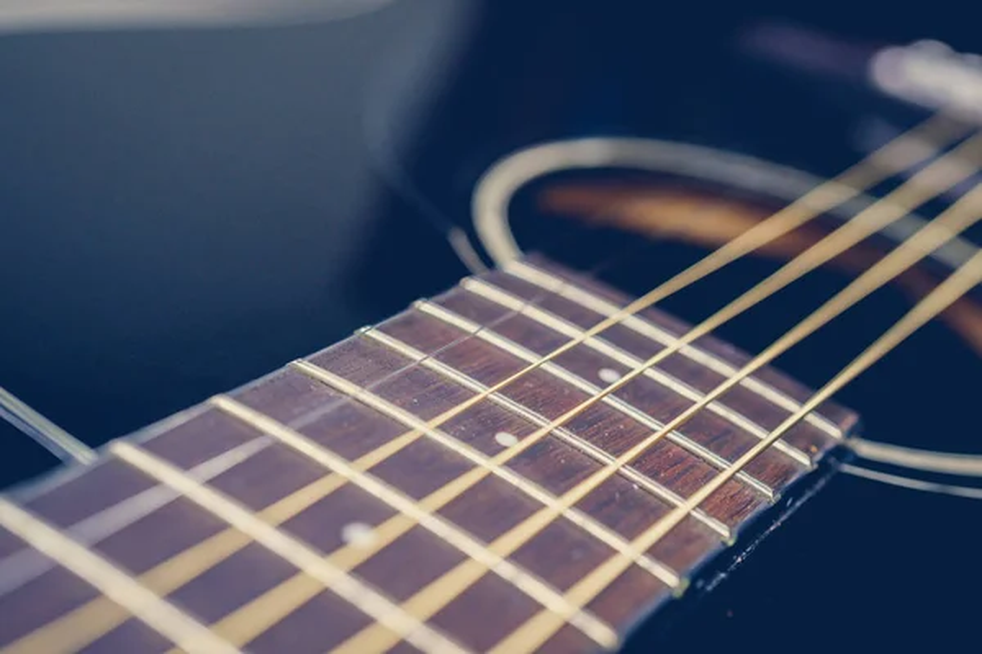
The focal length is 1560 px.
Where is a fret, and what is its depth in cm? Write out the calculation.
Location: (534, 465)
Edges: (364, 334), (714, 546)
Size in pixels = √((714 − 364)² + (546 − 334)²) = 409 px
Real size ≈ 4.9 cm
Depth = focal length × real size ÷ size in pixels = 1560 × 4.9 ÷ 409 = 18.7 cm
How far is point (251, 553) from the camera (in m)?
0.17
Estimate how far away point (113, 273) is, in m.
0.21
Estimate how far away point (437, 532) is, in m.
0.17
